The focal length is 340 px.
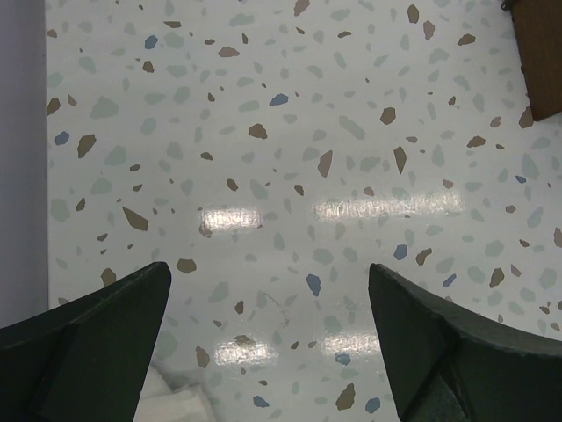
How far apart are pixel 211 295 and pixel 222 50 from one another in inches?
9.66

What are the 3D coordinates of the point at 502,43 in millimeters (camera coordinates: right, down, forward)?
(222, -175, 348)

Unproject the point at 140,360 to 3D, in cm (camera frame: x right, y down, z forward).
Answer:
(-5.0, 5.1, 11.8)

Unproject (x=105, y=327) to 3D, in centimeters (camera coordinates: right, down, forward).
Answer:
(-5.0, 3.2, 9.4)

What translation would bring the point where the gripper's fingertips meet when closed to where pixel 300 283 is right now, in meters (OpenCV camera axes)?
(0.022, 0.042, 0.179)

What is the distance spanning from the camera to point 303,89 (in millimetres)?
344

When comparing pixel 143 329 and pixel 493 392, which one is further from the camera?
pixel 143 329

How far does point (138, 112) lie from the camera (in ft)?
1.121

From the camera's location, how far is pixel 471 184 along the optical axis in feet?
1.100

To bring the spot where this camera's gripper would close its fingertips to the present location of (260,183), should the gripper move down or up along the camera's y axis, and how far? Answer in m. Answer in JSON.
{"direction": "up", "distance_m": 0.054}

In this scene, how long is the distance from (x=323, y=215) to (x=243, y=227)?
7.8 cm

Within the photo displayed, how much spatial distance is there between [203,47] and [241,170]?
5.26 inches

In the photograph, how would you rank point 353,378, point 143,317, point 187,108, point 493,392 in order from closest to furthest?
1. point 493,392
2. point 143,317
3. point 353,378
4. point 187,108

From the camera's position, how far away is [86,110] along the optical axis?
0.342 m

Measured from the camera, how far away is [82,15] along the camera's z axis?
35.0 centimetres

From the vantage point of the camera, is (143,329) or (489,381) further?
(143,329)

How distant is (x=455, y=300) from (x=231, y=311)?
21.4cm

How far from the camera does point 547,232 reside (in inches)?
13.03

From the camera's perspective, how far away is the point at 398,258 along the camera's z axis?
0.329m

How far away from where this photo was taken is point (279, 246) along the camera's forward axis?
33.0 centimetres

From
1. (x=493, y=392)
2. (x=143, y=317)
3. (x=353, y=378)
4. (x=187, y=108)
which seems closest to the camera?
(x=493, y=392)

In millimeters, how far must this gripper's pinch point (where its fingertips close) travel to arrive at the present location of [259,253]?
183

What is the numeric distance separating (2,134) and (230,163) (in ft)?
0.717

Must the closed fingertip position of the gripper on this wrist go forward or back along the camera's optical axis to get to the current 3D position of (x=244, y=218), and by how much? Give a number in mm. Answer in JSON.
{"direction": "forward", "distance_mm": 184}

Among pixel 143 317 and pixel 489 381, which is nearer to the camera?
pixel 489 381

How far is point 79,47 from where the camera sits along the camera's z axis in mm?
347

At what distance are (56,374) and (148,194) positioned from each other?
27.9 cm
